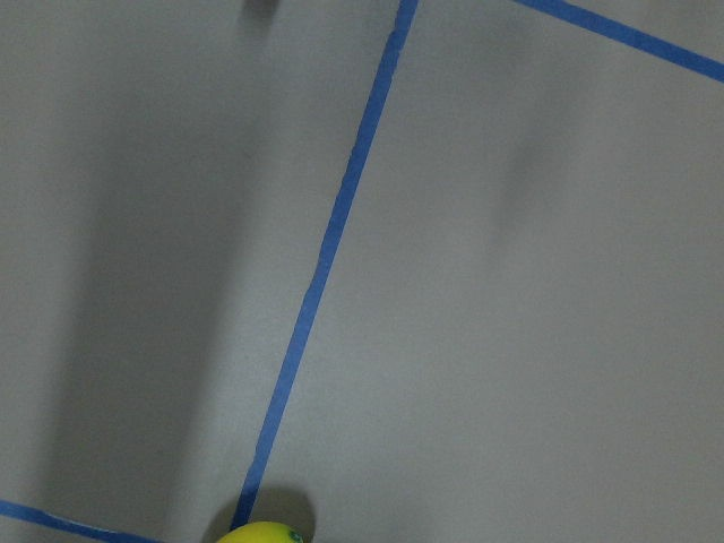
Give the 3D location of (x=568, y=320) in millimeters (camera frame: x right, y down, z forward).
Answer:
(130, 32, 332)

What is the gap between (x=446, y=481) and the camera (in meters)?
0.34

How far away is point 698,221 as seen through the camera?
0.33m

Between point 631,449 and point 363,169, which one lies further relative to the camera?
point 631,449

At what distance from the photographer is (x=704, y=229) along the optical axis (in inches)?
12.91

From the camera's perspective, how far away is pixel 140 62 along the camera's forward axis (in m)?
0.30

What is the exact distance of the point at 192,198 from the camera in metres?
0.31

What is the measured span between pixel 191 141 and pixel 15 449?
22.1cm

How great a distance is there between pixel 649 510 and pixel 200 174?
14.40 inches

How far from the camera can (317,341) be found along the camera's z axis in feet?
1.06

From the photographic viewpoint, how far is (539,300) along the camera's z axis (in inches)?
12.94

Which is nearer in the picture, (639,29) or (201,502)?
(639,29)

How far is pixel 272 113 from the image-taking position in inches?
11.98

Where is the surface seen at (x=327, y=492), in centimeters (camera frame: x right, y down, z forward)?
(-2.3, 14.4, 33.8)

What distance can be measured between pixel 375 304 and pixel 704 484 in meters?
0.26

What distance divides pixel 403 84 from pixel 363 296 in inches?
5.06

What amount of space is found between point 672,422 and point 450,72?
0.879 ft

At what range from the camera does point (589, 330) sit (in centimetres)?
33.3

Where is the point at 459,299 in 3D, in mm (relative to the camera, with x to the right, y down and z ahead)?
(60, 18, 326)

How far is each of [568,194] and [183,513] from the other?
1.033 ft
